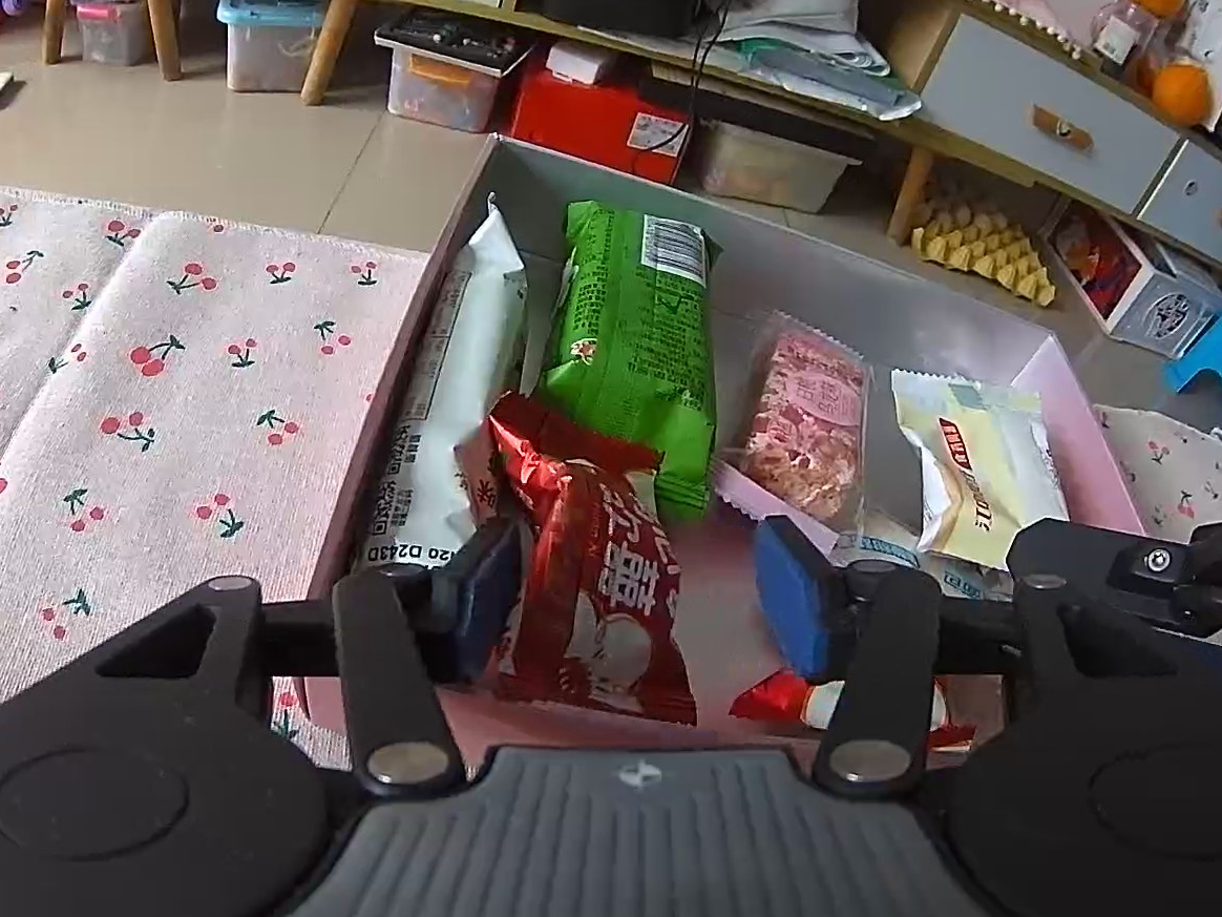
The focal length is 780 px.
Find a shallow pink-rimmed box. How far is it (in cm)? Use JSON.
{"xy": [1080, 411], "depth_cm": 27.9}
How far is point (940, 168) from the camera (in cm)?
132.4
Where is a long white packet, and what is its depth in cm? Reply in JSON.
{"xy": [456, 404], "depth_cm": 17.6}
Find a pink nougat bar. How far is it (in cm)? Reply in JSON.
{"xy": [805, 426], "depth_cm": 22.4}
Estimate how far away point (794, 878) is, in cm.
4.6
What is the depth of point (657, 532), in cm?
16.7
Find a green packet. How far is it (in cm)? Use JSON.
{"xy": [632, 340], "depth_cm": 20.9}
